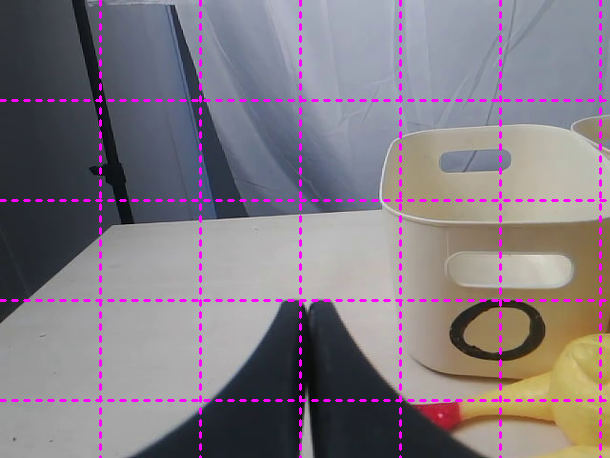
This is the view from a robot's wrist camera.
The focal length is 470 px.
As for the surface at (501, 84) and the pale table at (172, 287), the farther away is the surface at (501, 84).
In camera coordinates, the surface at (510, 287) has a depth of 34.3cm.
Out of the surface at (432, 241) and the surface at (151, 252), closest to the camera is the surface at (432, 241).
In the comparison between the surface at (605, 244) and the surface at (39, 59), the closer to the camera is the surface at (605, 244).
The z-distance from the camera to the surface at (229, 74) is 93.8cm.
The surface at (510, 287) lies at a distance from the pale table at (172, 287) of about 40.3cm.
